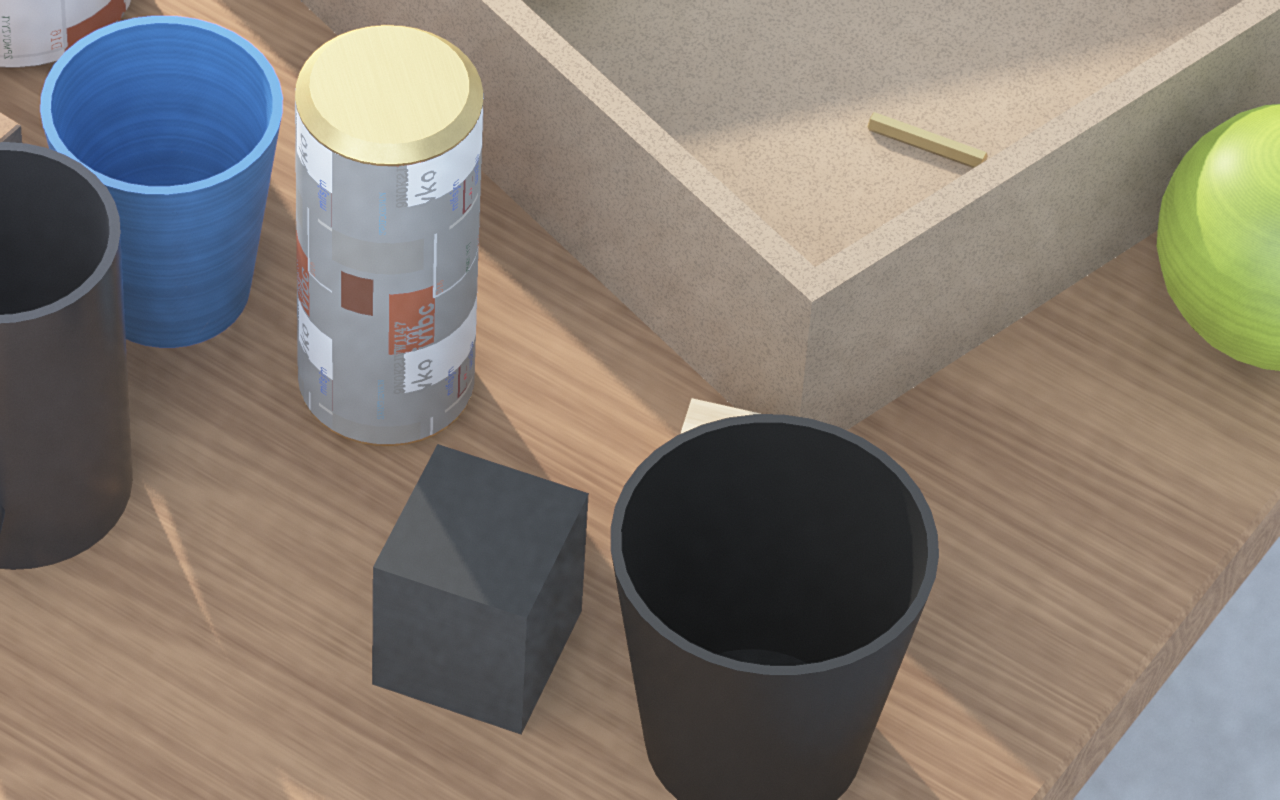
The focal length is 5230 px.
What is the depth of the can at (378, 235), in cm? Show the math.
Real size ≈ 5.2 cm
Edges: (296, 235), (478, 235)
Apparent size = 478 - 296 = 182 px
Distance from the camera = focal length * real size / apparent size = 5230 * 5.2 / 182 = 149.4 cm
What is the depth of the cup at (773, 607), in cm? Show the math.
Real size ≈ 8.2 cm
Edges: (620, 607), (924, 607)
Apparent size = 924 - 620 = 304 px
Distance from the camera = focal length * real size / apparent size = 5230 * 8.2 / 304 = 141.1 cm
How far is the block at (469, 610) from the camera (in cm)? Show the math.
Real size ≈ 7.3 cm
Edges: (437, 706), (517, 470)
Apparent size = sqrt((517 - 437)^2 + (706 - 470)^2) = 249 px
Distance from the camera = focal length * real size / apparent size = 5230 * 7.3 / 249 = 153.3 cm
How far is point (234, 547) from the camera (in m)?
1.535
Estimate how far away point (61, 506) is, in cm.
150.9
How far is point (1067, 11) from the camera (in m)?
1.683
